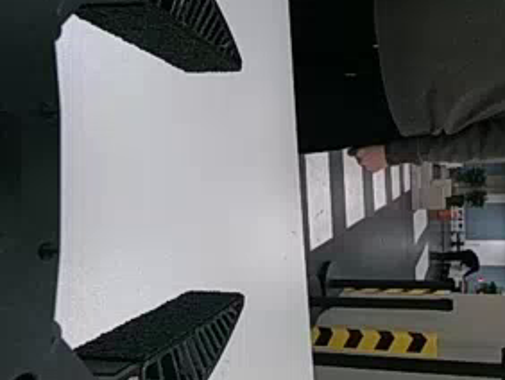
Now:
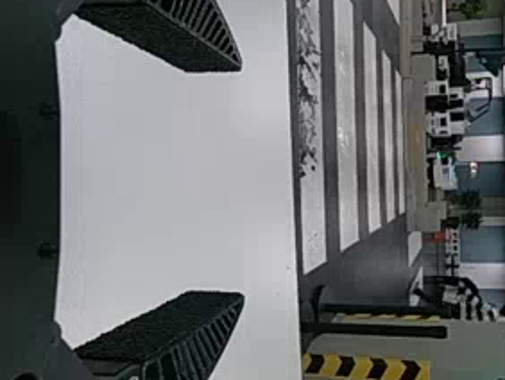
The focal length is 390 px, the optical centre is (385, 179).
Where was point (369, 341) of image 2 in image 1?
[377, 314]
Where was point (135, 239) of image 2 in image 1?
[143, 190]
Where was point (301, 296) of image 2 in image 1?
[308, 270]
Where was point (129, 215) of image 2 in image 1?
[136, 167]
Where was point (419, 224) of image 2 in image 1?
[424, 202]
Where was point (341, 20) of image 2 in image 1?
out of view
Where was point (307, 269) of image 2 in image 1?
[313, 246]
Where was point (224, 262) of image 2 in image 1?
[232, 221]
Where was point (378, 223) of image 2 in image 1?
[384, 200]
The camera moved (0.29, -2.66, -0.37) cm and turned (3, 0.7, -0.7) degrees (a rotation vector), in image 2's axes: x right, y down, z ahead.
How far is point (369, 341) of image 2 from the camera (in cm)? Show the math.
In image 1: (377, 314)
Lens distortion: small
Without the rotation = (377, 314) rotated by (-3, -0.7, 0.7) degrees = (370, 337)
Shift in y = 337 − 341 = -4 px, too small to triangulate
Depth ≈ 247.9 cm
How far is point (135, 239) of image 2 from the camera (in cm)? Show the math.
In image 1: (143, 190)
Lens distortion: small
Without the rotation = (143, 190) rotated by (-3, -0.7, 0.7) degrees = (135, 208)
Shift in y = 208 − 239 = -31 px
Pixels from centre = 208 − 179 = 29 px
Depth = (focal length × move down − pixels from centre × move ahead) / shift = (390 × (-2.66) − 29 × (-0.37)) / (-31) = (-1037.4 − (-10.73)) / (-31) = -1026.67 / (-31) = 33.1 cm
